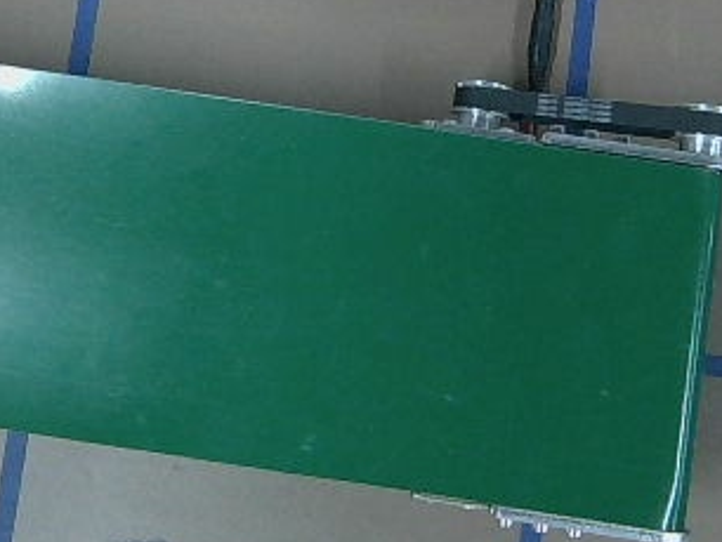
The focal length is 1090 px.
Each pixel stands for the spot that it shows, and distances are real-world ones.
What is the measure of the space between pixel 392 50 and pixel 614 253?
15.4cm

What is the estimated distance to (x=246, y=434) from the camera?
452 millimetres

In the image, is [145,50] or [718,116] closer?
[718,116]

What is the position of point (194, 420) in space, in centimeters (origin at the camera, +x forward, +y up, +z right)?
(45.4, -6.0, -6.7)

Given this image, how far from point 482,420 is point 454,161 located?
0.10 metres

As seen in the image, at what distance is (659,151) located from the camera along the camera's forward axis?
43.8 centimetres

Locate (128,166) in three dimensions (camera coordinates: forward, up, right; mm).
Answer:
(457, 44, -96)

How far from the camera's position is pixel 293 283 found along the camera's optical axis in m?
0.45

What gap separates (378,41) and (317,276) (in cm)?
13.5

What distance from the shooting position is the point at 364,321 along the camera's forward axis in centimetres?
44.9

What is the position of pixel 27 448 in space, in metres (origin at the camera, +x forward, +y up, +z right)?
(0.529, -0.082, -0.155)

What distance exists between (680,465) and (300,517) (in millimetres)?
179

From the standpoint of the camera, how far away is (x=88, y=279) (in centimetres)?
45.7

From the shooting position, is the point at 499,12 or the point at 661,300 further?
the point at 499,12

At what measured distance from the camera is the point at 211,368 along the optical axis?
453 mm

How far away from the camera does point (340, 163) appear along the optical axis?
451mm

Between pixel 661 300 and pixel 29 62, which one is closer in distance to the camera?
pixel 661 300

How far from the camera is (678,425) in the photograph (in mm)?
438

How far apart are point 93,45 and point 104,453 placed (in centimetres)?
19.3

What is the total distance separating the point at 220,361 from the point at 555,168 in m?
0.16

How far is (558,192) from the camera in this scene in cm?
44.3
